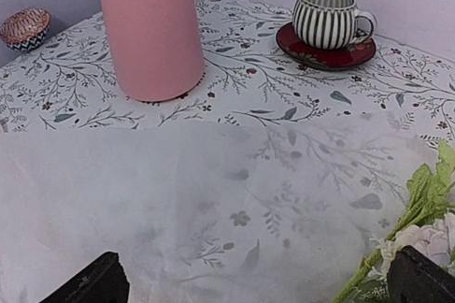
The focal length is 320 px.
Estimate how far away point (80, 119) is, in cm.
37.5
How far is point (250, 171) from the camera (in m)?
0.31
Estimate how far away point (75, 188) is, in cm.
29.0
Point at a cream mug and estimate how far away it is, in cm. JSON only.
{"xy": [325, 14], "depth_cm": 42.6}
